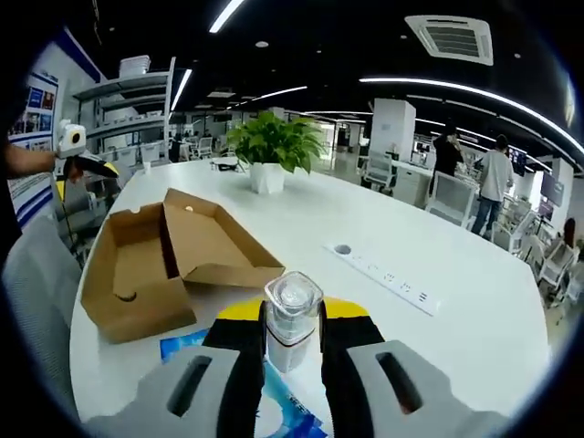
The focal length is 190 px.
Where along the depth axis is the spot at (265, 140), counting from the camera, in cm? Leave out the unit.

64.7

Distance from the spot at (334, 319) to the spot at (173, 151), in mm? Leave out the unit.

3097

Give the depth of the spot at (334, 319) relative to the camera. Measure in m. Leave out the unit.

0.083

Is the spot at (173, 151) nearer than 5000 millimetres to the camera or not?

Yes

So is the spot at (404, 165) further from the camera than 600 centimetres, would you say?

No

